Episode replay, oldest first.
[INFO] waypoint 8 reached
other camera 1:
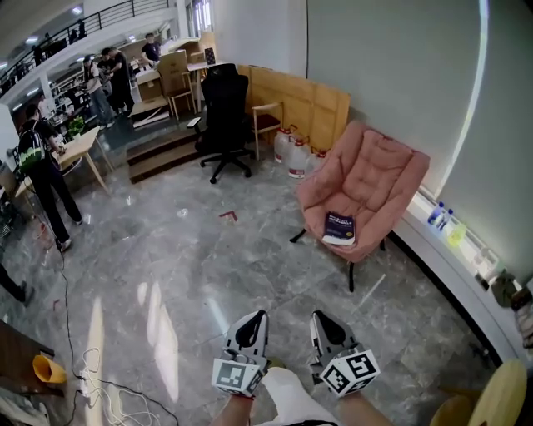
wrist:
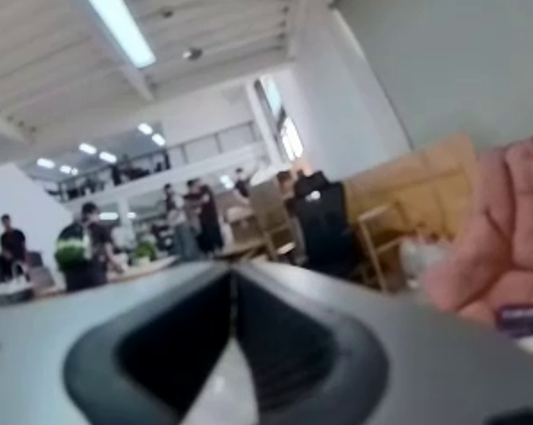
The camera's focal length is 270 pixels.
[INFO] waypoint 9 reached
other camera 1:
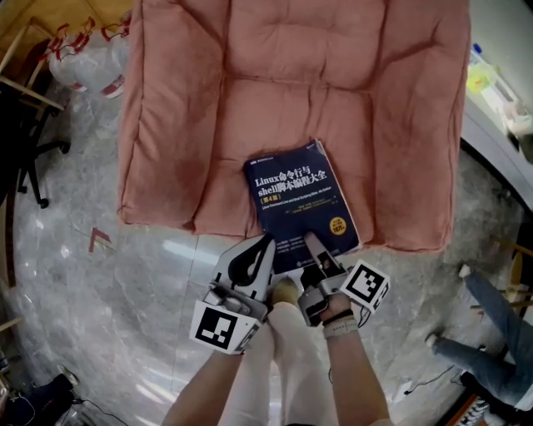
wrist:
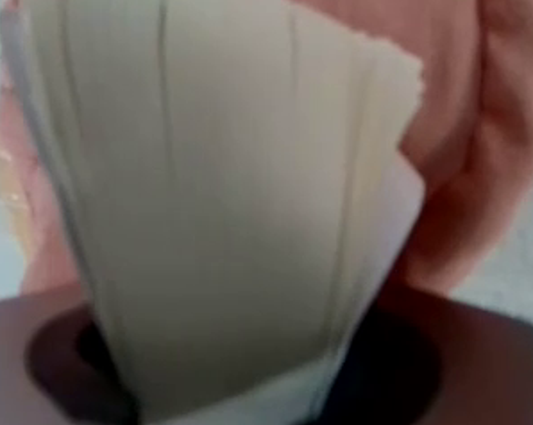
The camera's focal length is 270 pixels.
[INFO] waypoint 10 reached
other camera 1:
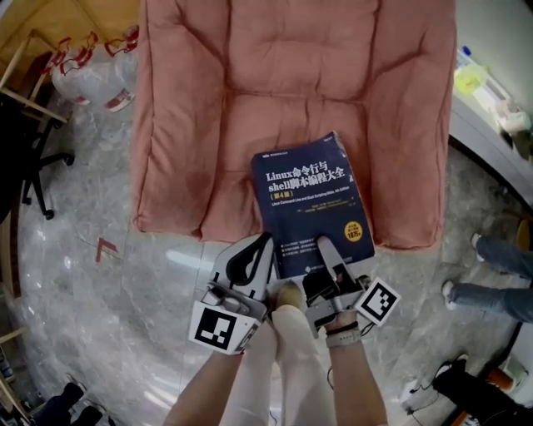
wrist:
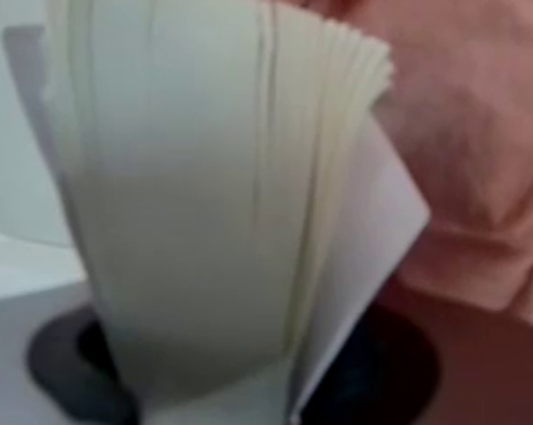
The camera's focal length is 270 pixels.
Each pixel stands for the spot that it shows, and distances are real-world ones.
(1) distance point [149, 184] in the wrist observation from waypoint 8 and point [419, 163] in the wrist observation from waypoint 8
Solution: 11 feet
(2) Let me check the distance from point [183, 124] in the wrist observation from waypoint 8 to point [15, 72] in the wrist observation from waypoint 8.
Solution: 8 feet
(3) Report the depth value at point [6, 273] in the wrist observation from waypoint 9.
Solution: 5 feet
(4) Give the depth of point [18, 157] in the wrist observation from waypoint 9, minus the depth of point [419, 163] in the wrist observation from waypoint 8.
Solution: -4 feet
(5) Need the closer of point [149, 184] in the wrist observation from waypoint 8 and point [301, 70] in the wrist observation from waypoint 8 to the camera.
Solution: point [301, 70] in the wrist observation from waypoint 8
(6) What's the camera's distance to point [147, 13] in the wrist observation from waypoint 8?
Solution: 6 feet
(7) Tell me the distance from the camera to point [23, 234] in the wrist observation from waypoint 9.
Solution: 3 feet
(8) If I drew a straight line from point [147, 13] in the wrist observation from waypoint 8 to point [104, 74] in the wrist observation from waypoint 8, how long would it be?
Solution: 3 feet
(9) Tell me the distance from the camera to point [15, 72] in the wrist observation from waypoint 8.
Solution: 5 feet
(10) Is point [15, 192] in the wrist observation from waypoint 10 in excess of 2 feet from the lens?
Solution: yes
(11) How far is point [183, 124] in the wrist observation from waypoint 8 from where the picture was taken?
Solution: 12 feet
